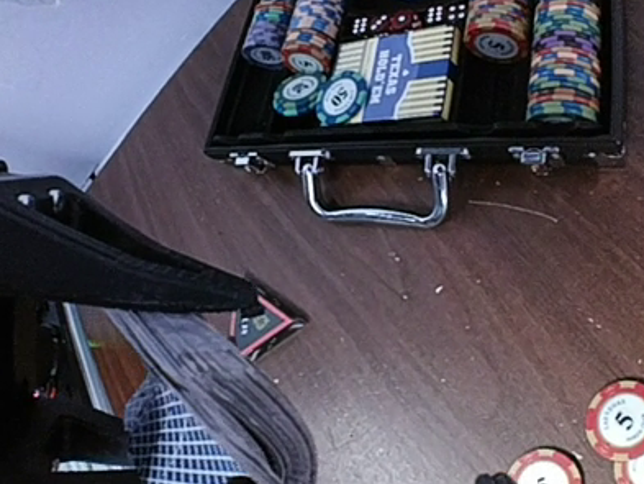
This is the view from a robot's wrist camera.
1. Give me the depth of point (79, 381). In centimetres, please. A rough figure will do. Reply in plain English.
The estimated depth of point (79, 381) from the camera is 48 centimetres.
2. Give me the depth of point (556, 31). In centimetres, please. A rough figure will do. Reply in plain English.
The estimated depth of point (556, 31) from the camera is 26 centimetres.
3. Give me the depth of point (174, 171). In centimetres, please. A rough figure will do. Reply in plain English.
The estimated depth of point (174, 171) from the camera is 49 centimetres.
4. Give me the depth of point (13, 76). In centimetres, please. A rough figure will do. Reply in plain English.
The estimated depth of point (13, 76) from the camera is 52 centimetres.
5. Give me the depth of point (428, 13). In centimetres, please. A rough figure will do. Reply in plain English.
The estimated depth of point (428, 13) from the camera is 34 centimetres.
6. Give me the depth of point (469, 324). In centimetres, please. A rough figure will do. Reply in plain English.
The estimated depth of point (469, 324) from the camera is 30 centimetres.
